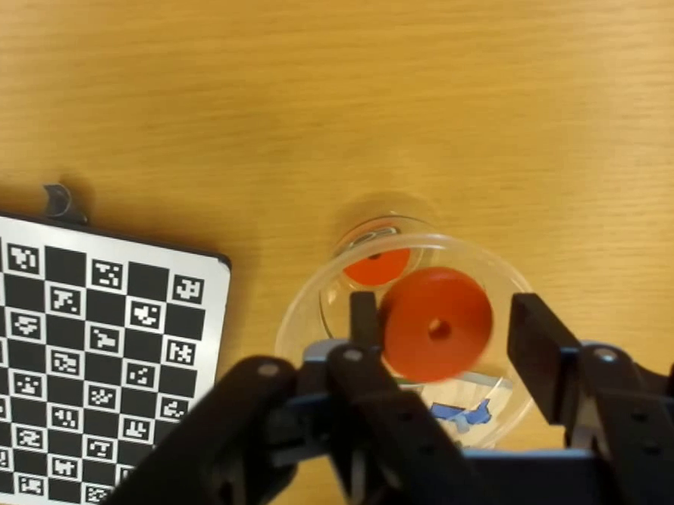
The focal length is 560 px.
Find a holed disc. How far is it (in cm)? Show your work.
Location: (434, 302)
Edge pixels: (435, 267), (439, 381)
Size in pixels = √((439 - 435)² + (381 - 267)²) = 114 px
Physical size ≈ 3.7 cm
Depth = focal length × physical size / size in pixels = 560 × 3.7 / 114 = 18.2 cm
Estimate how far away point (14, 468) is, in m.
0.335
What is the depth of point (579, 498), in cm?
8.6
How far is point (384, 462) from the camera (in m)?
0.086
